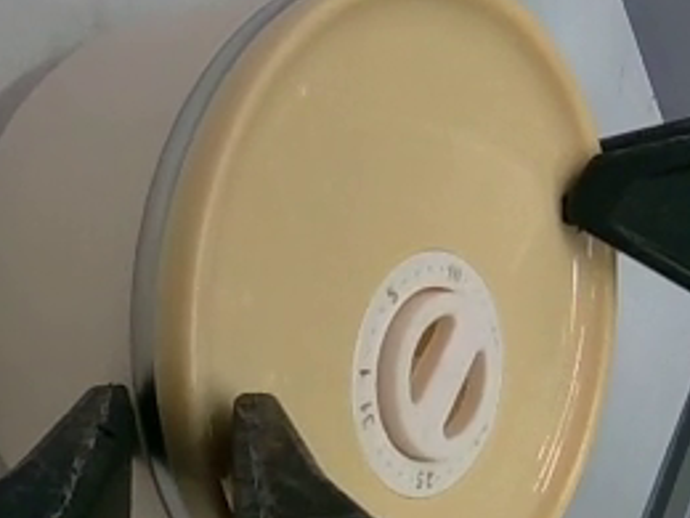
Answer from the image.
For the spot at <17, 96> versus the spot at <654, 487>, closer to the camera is the spot at <17, 96>.
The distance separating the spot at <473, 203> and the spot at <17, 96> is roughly 9.2 centimetres.
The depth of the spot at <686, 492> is 48.4 centimetres.
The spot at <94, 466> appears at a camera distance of 10.8 centimetres.
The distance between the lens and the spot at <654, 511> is 45.6 centimetres.
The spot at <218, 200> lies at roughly 13.9 centimetres from the camera.
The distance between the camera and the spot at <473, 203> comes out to 18.7 centimetres.
